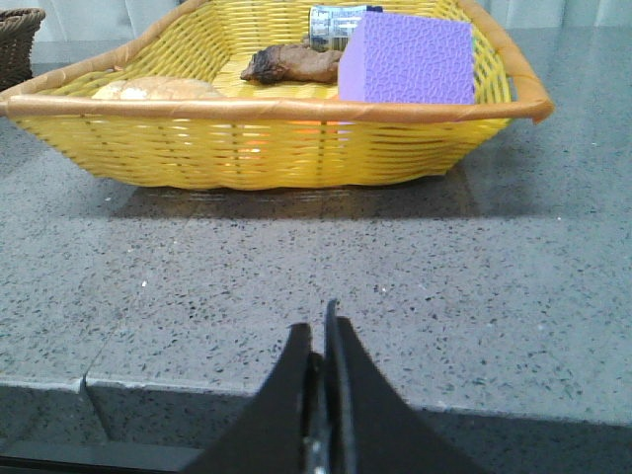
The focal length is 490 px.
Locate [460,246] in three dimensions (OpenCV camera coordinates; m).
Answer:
(0.075, 0.011, 0.249)

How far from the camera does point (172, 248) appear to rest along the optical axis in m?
0.261

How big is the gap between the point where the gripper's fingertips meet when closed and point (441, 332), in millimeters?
98

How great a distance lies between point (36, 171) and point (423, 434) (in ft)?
1.198

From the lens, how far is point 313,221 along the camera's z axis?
0.906 feet

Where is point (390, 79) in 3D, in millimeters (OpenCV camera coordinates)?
(40, -75, 252)

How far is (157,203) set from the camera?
0.997ft

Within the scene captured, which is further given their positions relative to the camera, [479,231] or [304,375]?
[479,231]

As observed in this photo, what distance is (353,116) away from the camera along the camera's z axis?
0.230 metres

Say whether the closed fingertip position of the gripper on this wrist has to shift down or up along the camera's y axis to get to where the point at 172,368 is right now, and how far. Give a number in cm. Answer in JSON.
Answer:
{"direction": "down", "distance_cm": 2.4}

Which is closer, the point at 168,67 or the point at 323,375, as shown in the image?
the point at 323,375

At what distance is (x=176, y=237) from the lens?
0.270 m

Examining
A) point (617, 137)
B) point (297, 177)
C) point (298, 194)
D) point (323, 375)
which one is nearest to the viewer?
point (323, 375)

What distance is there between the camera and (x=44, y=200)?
31.5 cm

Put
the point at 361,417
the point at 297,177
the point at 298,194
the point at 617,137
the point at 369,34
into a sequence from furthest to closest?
the point at 617,137
the point at 298,194
the point at 297,177
the point at 369,34
the point at 361,417

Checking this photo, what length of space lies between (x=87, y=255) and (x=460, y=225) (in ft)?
0.658

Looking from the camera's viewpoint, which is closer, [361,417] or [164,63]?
[361,417]

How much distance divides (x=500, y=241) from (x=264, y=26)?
0.414 m

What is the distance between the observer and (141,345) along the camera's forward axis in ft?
0.666

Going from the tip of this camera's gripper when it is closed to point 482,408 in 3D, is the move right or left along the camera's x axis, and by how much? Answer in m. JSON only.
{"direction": "right", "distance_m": 0.056}

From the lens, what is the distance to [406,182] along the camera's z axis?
31.0cm

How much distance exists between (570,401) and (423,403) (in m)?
0.050

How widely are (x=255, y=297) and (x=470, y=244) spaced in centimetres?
11.3

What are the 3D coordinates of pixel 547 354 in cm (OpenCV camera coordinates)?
(9.0, 4.9, 18.8)

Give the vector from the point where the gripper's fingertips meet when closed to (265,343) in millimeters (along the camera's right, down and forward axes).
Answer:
(-23, 16, 83)

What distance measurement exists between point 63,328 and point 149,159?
10.1cm

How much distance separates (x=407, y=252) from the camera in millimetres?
247
